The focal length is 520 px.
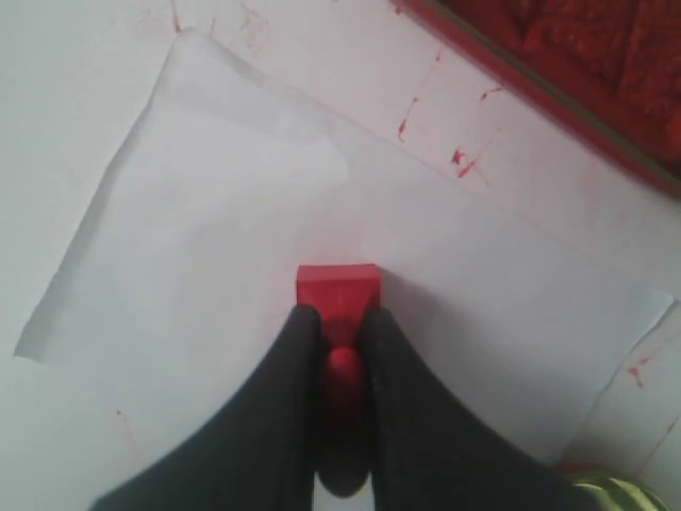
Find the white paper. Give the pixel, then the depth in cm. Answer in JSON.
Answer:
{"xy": [212, 245], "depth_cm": 13.4}

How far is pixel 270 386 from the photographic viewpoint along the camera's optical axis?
9.1 centimetres

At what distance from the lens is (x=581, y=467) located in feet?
0.483

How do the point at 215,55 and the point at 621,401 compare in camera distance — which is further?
the point at 621,401

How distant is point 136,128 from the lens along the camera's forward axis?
12.8cm

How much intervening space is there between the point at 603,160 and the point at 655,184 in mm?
14

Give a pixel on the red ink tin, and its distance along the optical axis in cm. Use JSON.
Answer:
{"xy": [553, 64], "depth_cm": 11.8}

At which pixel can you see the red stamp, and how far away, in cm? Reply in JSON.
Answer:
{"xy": [336, 287], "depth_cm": 11.4}

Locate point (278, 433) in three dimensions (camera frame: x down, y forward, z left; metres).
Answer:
(0.030, 0.078, 0.009)

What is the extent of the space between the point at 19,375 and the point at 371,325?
9.6cm

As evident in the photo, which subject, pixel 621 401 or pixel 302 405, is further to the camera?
pixel 621 401

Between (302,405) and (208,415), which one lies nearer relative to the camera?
(302,405)

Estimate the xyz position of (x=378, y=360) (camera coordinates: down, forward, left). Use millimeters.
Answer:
(24, 98, -7)

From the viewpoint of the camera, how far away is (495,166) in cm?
13.3

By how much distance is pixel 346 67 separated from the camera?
0.127 meters

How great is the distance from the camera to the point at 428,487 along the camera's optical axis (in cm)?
6.1

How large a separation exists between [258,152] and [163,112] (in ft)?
0.080

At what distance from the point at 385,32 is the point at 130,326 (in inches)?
3.85

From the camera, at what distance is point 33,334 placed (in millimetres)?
137

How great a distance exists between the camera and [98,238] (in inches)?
5.22
